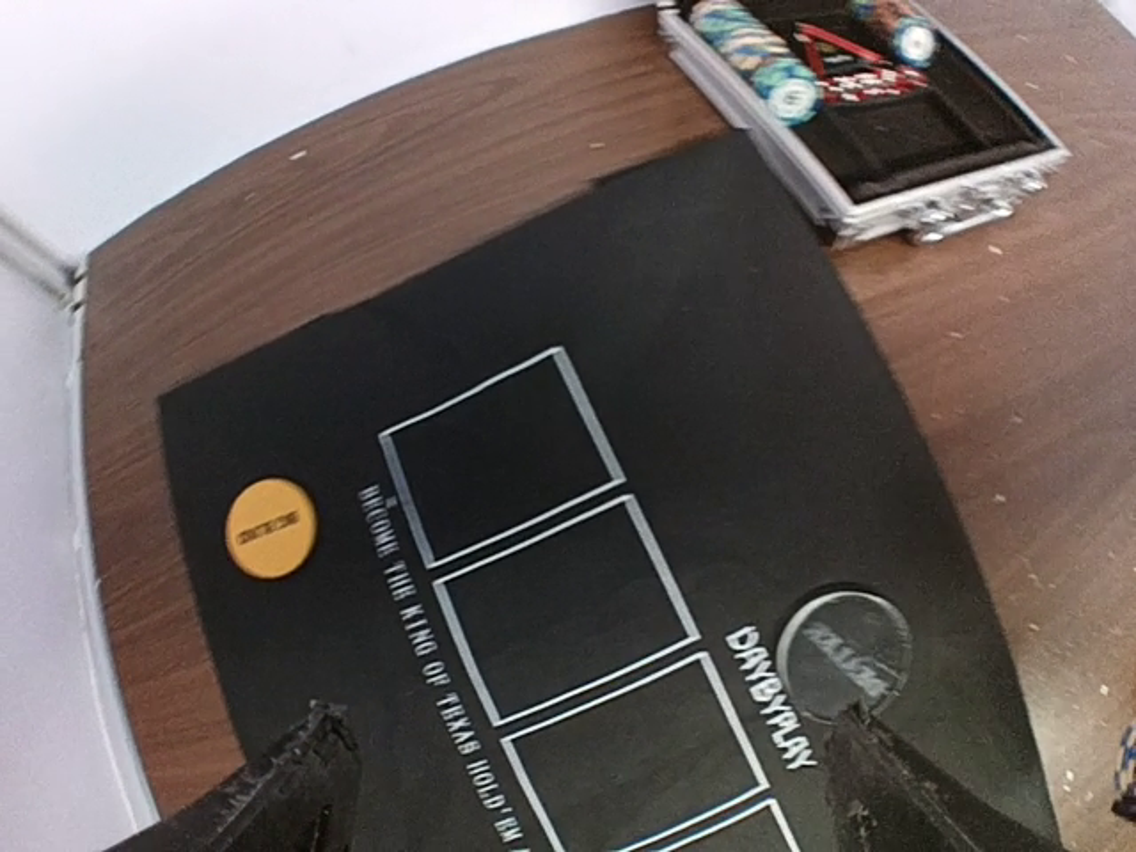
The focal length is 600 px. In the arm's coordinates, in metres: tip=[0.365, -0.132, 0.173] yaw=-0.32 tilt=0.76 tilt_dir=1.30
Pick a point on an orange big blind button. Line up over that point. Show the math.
Orange big blind button: pixel (270, 528)
Spot straight below the gripper: (611, 683)
Offset right in the picture ≈ -0.168 m
Offset up in the picture ≈ 0.065 m
Picture right, in the arm's axes = (cos(yaw), sin(yaw)) = (cos(-0.32), sin(-0.32)) = (0.949, -0.315)
Picture up, in the arm's axes = (-sin(yaw), cos(yaw)) = (0.315, 0.949)
Move = offset right × picture right + offset up × picture up = -0.168 × (0.949, -0.315) + 0.065 × (0.315, 0.949) = (-0.139, 0.115) m
Target = tip + move = (0.365, -0.132) + (-0.139, 0.115) = (0.226, -0.017) m
Distance to move = √((-0.139)² + 0.115²) = 0.180 m
Lined up already (within 0.02 m)? 0.180 ≥ 0.02, so no
